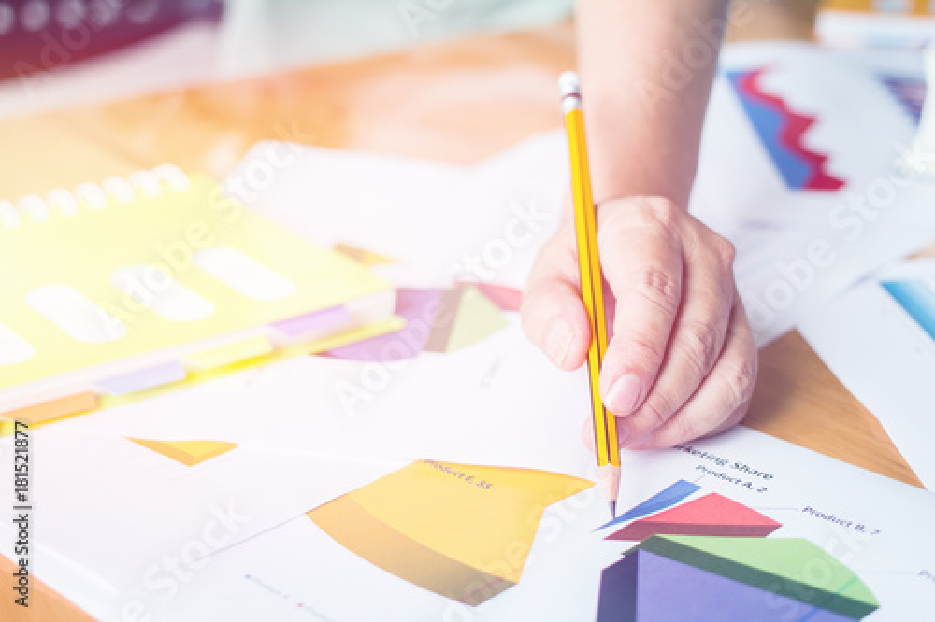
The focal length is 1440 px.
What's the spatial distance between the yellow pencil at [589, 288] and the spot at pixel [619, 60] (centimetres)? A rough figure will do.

Straight line: 16cm.

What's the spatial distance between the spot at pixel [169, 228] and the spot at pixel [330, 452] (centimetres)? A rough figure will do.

Straight line: 18cm.

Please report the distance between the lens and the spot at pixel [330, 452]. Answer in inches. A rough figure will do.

Approximately 22in.

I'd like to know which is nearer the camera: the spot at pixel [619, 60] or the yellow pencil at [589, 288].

The yellow pencil at [589, 288] is the nearer one.

